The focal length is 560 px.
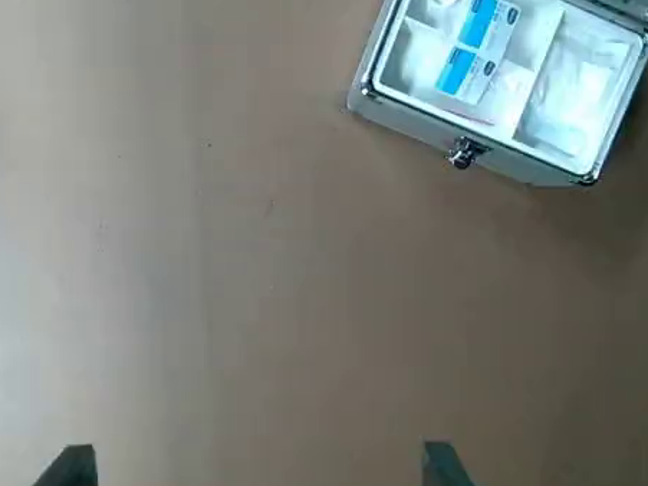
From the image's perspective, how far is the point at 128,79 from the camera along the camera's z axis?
0.62 m

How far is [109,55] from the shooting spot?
0.61 metres

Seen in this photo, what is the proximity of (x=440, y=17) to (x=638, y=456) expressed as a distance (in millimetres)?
589

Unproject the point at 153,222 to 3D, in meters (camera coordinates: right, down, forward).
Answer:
(-0.198, -0.024, 0.633)

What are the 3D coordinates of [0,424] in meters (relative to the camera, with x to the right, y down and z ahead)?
(-0.384, 0.216, 0.633)

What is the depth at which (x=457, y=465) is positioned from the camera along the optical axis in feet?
0.41

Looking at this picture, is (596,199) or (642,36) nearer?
(642,36)

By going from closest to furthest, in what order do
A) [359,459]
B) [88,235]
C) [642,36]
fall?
[642,36] < [88,235] < [359,459]

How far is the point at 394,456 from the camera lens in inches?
26.93

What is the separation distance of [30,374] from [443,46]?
58.3 cm

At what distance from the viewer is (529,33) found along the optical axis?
0.56 metres

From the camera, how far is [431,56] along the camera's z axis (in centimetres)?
55.9

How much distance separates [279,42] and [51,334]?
1.406ft

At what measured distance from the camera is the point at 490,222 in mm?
672

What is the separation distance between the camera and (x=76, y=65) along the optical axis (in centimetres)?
61.1

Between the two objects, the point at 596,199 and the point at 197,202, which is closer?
the point at 197,202

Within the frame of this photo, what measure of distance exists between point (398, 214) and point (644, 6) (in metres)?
0.31

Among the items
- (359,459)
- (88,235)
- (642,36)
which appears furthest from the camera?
(359,459)

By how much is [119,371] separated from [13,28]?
407mm

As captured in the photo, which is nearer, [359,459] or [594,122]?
[594,122]

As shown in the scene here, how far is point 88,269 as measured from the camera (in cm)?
63.0

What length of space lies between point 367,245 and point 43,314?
38.7 centimetres

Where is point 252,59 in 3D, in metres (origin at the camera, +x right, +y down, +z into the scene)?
(-0.082, -0.207, 0.629)
